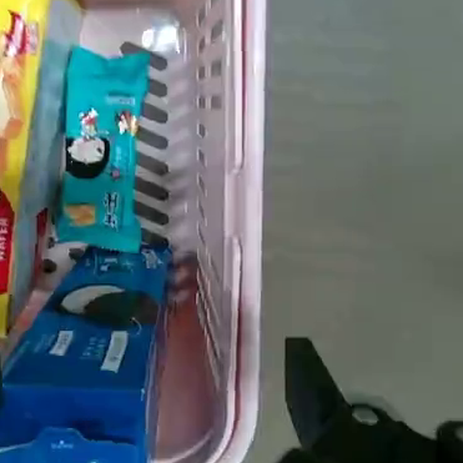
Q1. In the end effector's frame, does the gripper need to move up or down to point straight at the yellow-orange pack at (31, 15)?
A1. up

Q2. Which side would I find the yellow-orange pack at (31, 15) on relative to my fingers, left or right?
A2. left

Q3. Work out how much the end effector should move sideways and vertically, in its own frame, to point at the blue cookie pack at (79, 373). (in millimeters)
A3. left by 28 mm, down by 27 mm

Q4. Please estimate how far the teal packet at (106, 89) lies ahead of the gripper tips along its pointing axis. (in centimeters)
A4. roughly 16.0 cm

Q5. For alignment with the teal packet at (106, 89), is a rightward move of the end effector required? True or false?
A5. false

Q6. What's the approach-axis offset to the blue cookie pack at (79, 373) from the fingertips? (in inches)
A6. roughly 1.1 in

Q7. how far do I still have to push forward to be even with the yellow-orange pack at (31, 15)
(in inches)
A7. roughly 3.8 in

